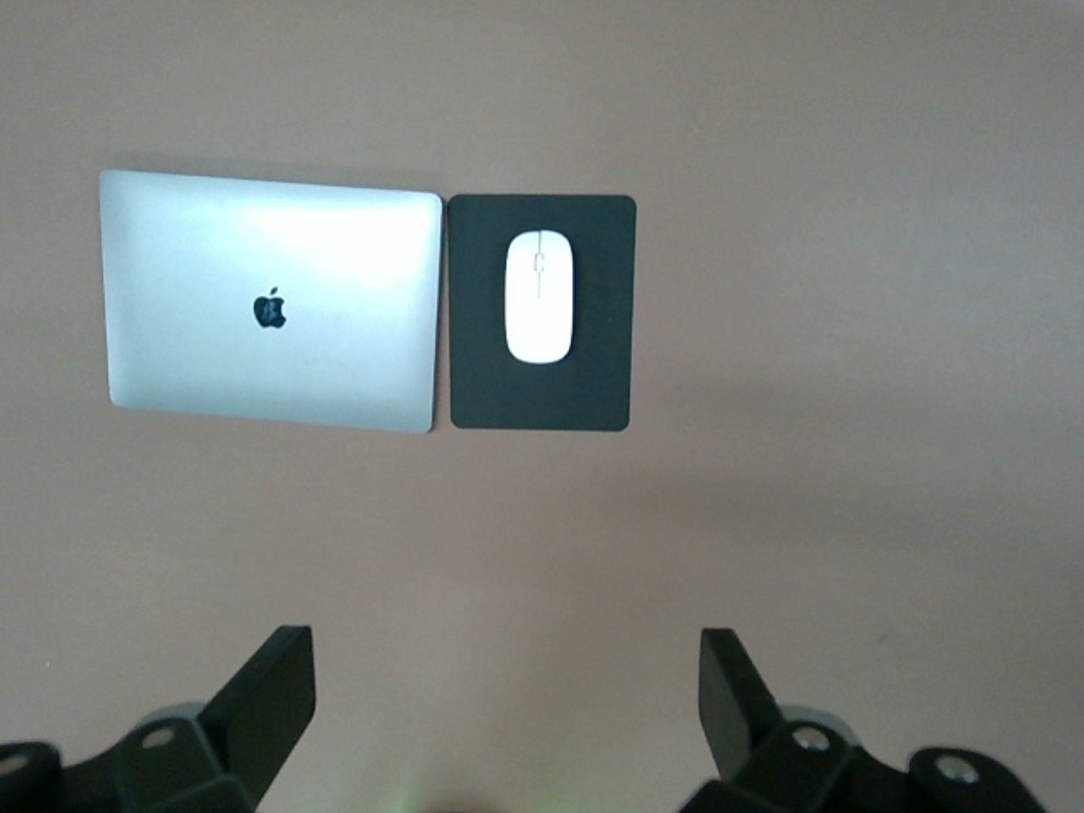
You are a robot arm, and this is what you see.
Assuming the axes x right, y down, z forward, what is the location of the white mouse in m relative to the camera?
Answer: [-0.007, -0.136, 0.561]
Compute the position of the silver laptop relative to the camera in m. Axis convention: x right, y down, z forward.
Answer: [-0.243, -0.100, 0.580]
